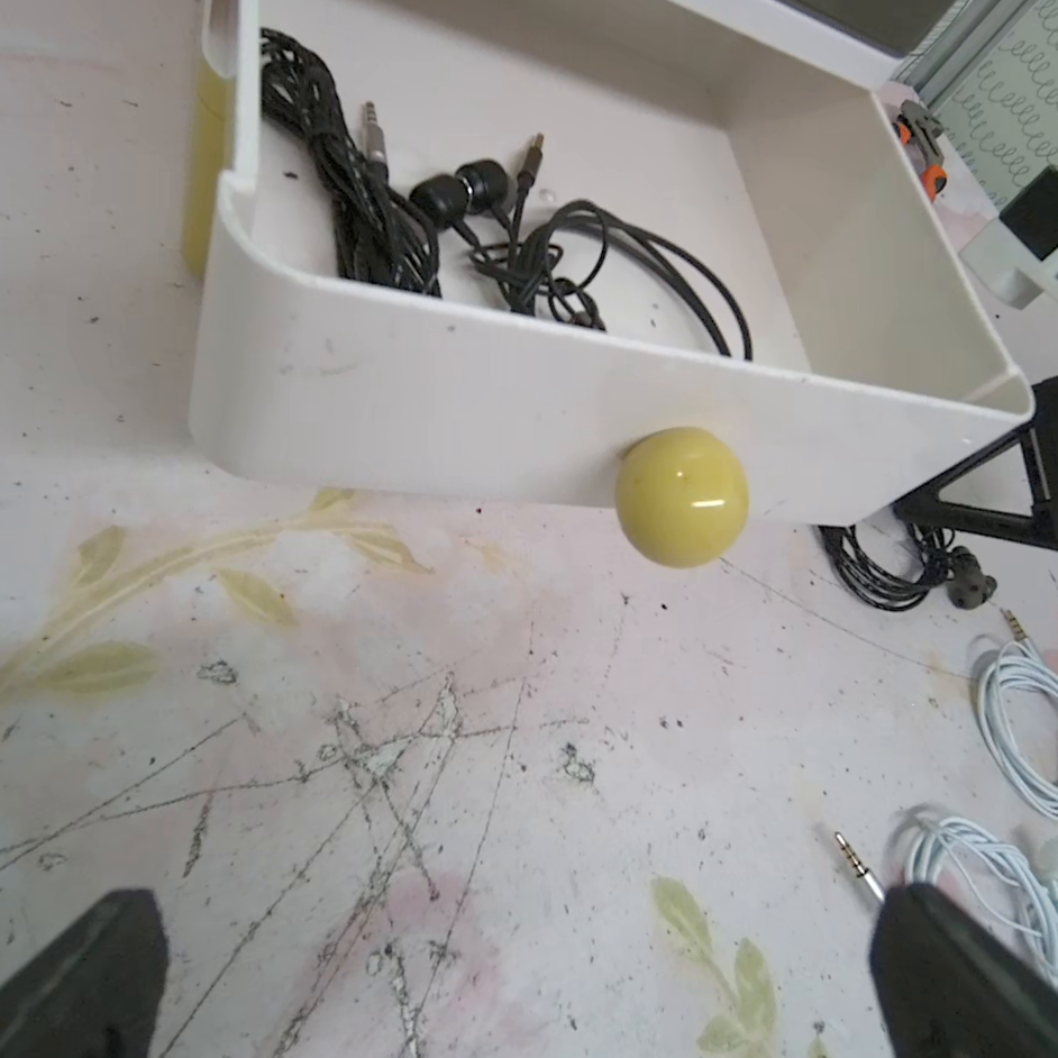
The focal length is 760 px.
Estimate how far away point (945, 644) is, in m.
0.347
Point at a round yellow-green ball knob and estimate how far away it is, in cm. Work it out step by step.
Location: (680, 480)
Edges: (665, 430), (698, 565)
Span in pixels = sqrt((698 - 665)**2 + (565 - 430)**2) = 139 px
Actual span ~ 2.8 cm
Depth = focal length * actual span / span in pixels = 760 * 2.8 / 139 = 15.3 cm
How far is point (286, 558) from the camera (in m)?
0.231
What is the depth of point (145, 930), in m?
0.093
